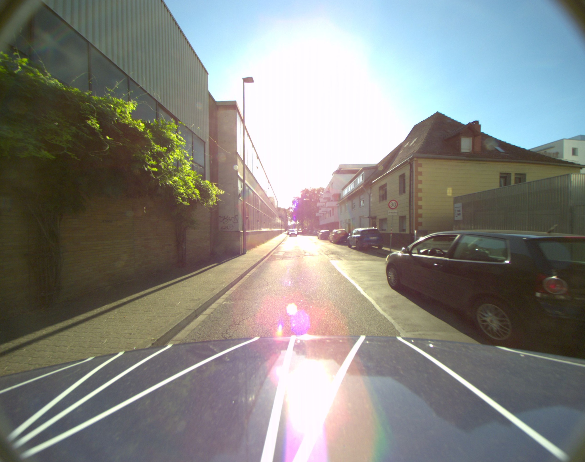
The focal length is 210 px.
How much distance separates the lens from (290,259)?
11531 millimetres

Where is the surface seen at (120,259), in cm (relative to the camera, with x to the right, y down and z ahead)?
(-441, 66, 524)

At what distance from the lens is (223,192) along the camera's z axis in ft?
37.9

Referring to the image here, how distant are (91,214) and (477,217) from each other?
13149mm

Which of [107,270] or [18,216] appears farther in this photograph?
[107,270]

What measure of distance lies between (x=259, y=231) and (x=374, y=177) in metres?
12.1

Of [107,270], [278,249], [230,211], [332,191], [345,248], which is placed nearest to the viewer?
[107,270]

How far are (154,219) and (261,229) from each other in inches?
565

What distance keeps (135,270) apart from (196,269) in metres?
2.27

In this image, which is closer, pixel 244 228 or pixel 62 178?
pixel 62 178

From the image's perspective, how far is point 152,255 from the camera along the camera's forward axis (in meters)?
6.34

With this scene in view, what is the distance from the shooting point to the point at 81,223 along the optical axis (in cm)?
435

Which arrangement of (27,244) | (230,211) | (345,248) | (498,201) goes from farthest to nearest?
(345,248) → (230,211) → (498,201) → (27,244)

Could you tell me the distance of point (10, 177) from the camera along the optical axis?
2.92 m

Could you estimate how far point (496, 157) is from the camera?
14212mm

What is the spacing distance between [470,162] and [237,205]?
616 inches

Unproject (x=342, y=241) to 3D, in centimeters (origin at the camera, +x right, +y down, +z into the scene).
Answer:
(503, 86, 2135)

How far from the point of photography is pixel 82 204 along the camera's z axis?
4.10 meters

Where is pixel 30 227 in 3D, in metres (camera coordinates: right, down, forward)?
(-4.35, -0.10, 3.40)

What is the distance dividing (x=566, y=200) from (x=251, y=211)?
48.3 ft

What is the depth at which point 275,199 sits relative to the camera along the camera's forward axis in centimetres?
3929

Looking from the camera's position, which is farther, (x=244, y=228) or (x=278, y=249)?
(x=278, y=249)

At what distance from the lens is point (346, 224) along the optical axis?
34205 mm
